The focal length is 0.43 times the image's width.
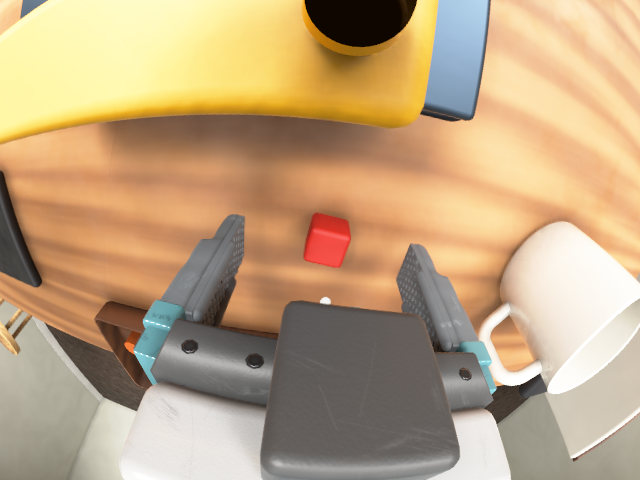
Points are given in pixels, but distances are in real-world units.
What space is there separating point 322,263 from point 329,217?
0.094 ft

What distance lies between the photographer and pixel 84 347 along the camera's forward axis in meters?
1.744

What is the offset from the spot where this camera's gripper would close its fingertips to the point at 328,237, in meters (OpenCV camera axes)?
(0.002, -0.007, -0.005)

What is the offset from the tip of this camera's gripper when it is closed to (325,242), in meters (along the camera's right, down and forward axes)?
(0.000, -0.004, -0.003)

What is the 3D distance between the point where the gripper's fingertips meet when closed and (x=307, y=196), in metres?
0.035

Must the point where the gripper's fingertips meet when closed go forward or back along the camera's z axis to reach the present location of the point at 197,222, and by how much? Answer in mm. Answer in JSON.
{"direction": "forward", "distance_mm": 20}

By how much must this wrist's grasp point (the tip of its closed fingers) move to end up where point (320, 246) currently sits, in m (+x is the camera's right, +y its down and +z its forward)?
(-0.003, -0.002, -0.002)

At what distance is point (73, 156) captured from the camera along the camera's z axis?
14.8 cm

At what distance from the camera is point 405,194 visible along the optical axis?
164 mm

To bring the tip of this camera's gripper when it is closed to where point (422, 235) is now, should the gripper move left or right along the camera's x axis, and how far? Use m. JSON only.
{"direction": "right", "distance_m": 0.067}

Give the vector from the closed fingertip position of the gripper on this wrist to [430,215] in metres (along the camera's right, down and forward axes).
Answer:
(0.070, -0.022, 0.012)

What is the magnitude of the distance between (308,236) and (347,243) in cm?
2.3

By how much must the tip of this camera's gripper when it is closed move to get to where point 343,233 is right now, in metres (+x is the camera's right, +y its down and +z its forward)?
(0.010, -0.009, -0.003)

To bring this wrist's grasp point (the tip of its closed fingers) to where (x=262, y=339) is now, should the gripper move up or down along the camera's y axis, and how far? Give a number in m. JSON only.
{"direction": "down", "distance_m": 0.021}

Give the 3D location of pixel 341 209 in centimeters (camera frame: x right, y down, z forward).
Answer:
(1.3, -1.9, 17.0)

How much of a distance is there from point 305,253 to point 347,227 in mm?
29

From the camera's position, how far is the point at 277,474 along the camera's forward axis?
2.7cm

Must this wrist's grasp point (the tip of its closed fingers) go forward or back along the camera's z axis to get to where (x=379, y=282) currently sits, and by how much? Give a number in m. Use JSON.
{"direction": "forward", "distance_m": 0.042}

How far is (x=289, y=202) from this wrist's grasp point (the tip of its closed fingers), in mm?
38

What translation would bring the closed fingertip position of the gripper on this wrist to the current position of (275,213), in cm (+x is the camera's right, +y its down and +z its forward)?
(-3.2, -2.3, 1.5)
